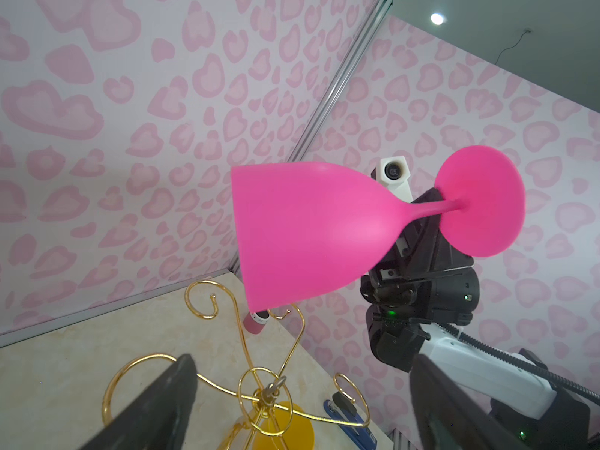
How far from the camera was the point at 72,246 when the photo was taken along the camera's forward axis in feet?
1.468

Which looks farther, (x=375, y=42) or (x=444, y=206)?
(x=375, y=42)

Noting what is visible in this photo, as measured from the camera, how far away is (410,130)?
73.7 centimetres

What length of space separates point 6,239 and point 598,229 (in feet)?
3.770

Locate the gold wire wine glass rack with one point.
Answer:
(258, 381)

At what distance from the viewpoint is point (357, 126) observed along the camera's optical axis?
794 mm

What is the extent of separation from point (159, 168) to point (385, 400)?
34.34 inches

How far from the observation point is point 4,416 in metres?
0.350

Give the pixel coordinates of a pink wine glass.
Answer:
(301, 230)

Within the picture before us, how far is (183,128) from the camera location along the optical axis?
49.1 centimetres

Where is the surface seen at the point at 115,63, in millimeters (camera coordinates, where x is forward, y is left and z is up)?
(355, 259, 212)

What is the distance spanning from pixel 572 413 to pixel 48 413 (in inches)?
27.88

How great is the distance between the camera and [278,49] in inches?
22.20

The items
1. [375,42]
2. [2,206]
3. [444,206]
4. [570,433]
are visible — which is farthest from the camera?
[375,42]

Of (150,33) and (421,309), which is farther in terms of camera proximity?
(150,33)

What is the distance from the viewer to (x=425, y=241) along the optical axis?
22.9 cm

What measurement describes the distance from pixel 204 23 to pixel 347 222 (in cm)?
45.8

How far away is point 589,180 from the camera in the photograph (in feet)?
1.948

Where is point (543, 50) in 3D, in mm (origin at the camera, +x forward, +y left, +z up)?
(1895, -1842, 1234)
